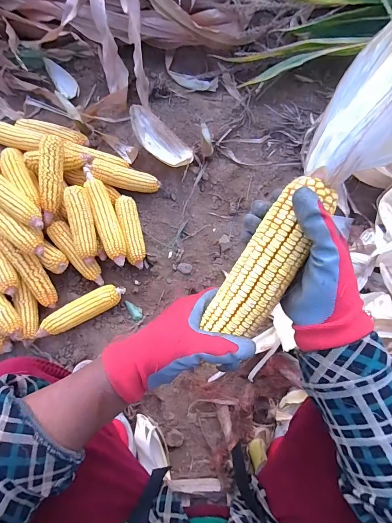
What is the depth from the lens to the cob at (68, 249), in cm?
74.8
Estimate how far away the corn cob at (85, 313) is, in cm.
75.0
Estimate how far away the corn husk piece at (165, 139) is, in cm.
84.8
